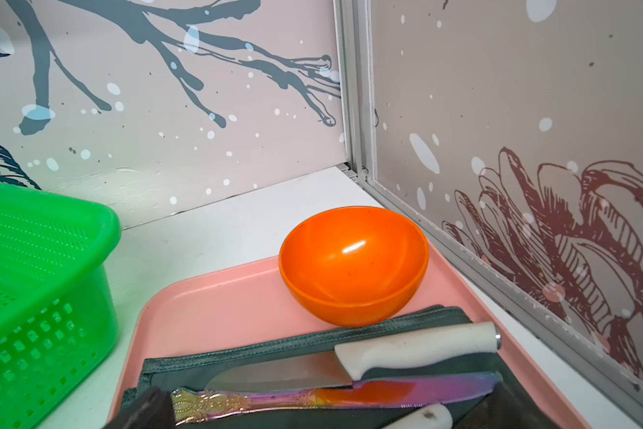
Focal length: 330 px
If the goal is to move the gripper toward the orange bowl at (356, 254), is the correct sideways direction left or right?
(A) left
(B) right

(B)

Which way, left or right, should the orange bowl at (356, 254) be dragged across the image to reach the pink tray at (232, 307)?
(A) right
(B) left

(B)

Assess: does a 8.1 centimeters forward motion of the gripper take the fingertips past the pink tray at (232, 307)?
(A) Yes
(B) No

(B)

